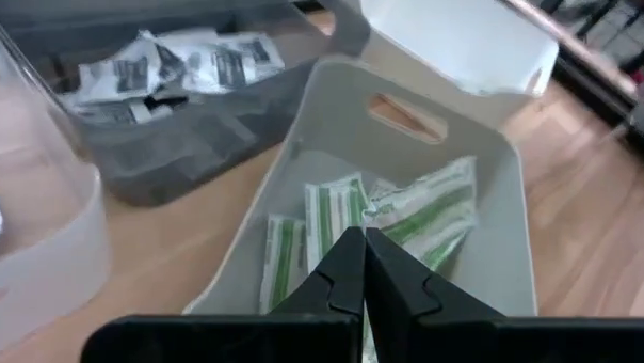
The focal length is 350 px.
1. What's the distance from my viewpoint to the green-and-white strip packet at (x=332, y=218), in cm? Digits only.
21.0
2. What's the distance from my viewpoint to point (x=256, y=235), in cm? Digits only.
20.6
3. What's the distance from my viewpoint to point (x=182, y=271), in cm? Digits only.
19.8
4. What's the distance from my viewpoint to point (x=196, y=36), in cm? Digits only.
27.5
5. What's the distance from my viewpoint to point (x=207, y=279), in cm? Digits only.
19.9
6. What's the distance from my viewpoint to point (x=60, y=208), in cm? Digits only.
19.8
